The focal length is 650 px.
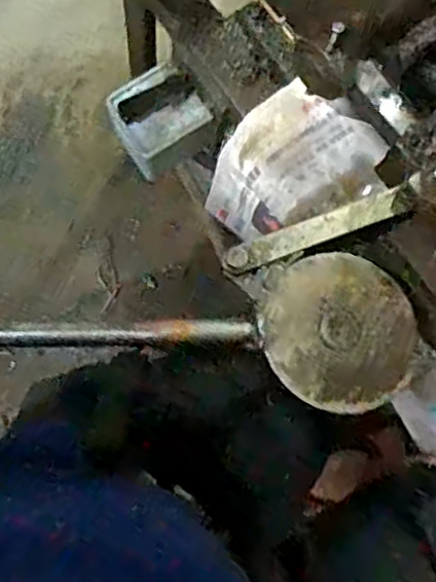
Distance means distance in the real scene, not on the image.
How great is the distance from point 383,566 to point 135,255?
81.3 centimetres

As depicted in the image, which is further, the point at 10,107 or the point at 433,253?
the point at 10,107

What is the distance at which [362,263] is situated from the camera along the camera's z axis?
0.462 m

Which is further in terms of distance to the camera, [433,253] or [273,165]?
[273,165]

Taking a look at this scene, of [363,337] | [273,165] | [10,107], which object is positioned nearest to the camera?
[363,337]

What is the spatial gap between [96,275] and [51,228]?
0.464ft

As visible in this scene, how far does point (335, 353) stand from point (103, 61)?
42.97 inches

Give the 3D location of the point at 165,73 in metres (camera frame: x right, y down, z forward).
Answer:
(-0.060, -0.246, 0.705)

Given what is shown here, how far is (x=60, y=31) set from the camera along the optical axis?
4.346 ft

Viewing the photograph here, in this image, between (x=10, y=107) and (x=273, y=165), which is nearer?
(x=273, y=165)

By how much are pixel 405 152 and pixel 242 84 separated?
0.232 m

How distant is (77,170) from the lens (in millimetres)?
1378

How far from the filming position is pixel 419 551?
0.683 meters

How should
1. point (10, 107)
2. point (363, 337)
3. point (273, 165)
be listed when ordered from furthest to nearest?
point (10, 107), point (273, 165), point (363, 337)

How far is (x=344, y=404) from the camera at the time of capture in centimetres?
45.8

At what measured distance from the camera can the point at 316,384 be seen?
45.7 cm

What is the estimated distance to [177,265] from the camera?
1370 mm

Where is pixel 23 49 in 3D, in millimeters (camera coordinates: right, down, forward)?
(-434, -528, 1336)

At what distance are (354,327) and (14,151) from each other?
3.541 feet

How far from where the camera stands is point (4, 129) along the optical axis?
137.2cm

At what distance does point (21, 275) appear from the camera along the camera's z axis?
4.524 ft

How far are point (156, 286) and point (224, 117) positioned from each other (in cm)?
71.3

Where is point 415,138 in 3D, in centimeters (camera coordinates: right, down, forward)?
(15.2, -11.9, 50.4)
